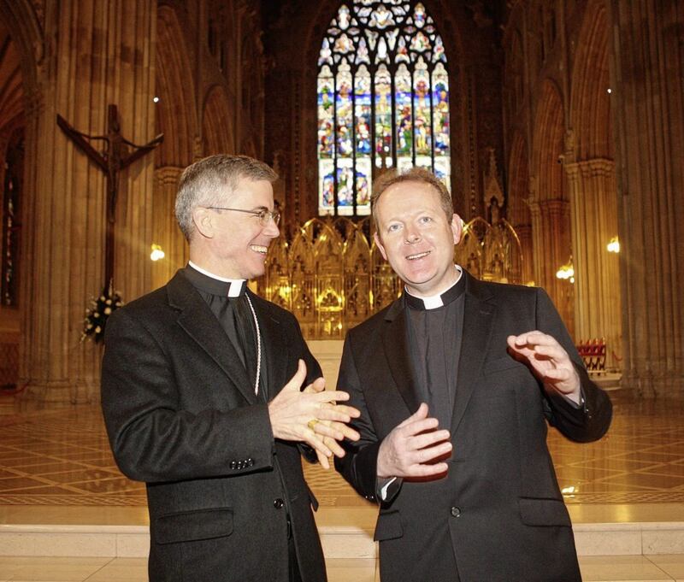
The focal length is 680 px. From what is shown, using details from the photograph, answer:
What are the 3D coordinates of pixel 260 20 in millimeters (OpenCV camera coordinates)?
(-2754, -9111, 22891)

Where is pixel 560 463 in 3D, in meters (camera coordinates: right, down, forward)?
(1.59, 1.25, 4.93)

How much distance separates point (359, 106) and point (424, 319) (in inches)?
880

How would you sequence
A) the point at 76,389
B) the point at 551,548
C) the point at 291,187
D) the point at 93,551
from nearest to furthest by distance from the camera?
1. the point at 551,548
2. the point at 93,551
3. the point at 76,389
4. the point at 291,187

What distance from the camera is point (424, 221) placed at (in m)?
1.87

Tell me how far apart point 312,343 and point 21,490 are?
430cm

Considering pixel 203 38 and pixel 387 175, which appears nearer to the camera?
pixel 387 175

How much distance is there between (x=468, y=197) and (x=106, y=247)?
14.8 meters

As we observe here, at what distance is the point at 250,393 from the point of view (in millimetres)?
1729

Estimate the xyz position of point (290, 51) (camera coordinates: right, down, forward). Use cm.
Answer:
(-178, -823, 2333)

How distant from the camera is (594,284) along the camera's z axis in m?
15.4

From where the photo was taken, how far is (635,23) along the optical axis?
10.9 metres

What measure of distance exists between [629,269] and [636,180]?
1411 millimetres

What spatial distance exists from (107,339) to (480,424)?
3.17 ft

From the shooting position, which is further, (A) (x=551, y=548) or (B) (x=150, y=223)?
(B) (x=150, y=223)

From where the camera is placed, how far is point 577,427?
165 centimetres

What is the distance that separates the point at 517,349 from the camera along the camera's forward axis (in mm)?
1487

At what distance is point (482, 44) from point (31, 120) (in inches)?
670

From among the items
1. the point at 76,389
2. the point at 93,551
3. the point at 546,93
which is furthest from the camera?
the point at 546,93

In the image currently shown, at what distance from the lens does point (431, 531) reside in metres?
1.69

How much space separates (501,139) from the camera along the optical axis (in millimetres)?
22703

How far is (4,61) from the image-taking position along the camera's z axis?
51.0 feet

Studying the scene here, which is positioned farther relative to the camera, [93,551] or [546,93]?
[546,93]
